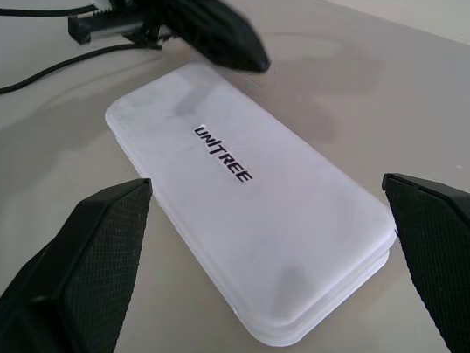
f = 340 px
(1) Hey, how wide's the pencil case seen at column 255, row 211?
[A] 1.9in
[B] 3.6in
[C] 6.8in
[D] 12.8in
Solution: [B]
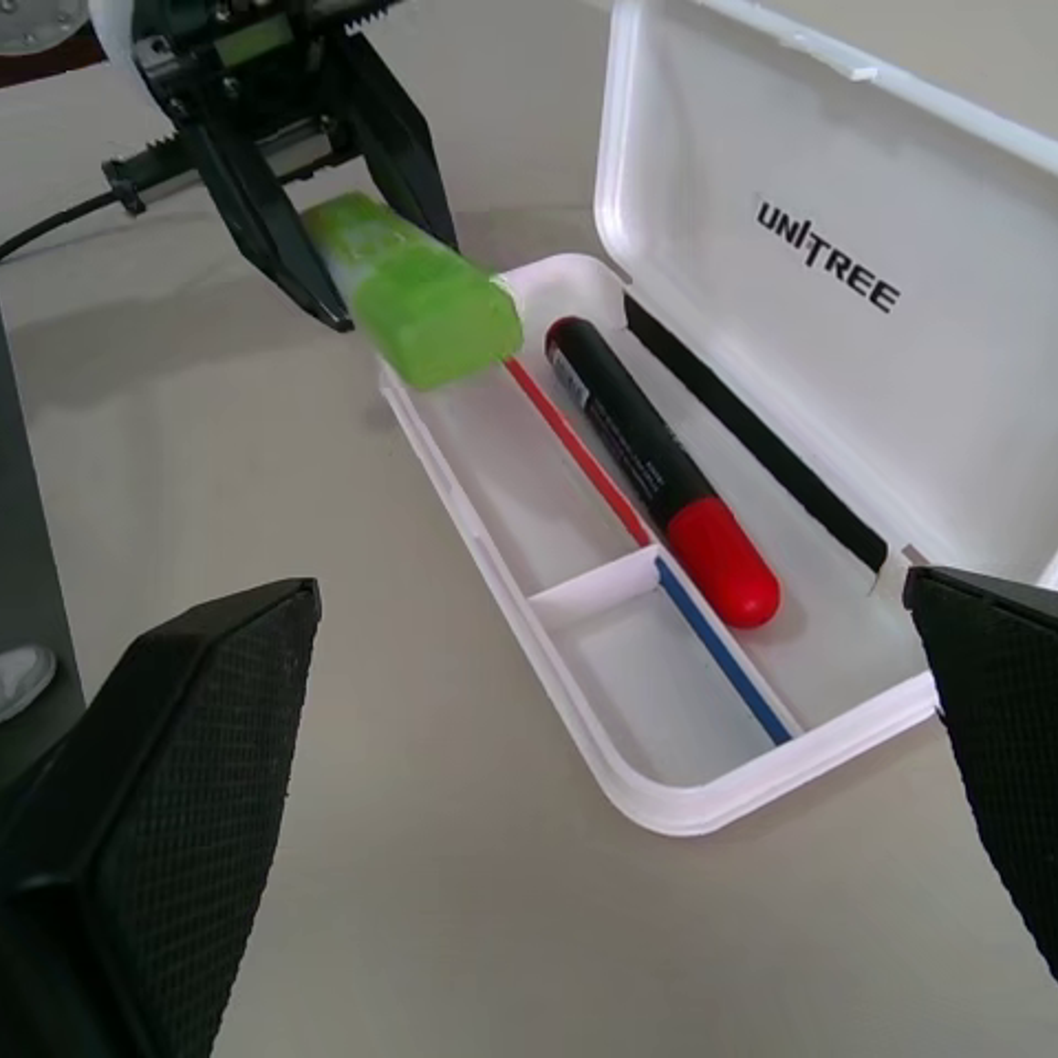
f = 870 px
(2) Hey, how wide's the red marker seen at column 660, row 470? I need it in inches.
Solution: 0.7in
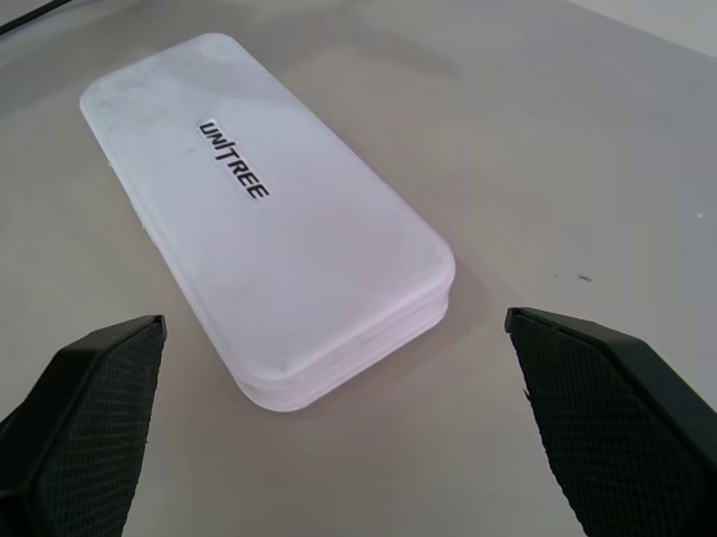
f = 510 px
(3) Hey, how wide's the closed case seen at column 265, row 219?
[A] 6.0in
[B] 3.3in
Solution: [B]
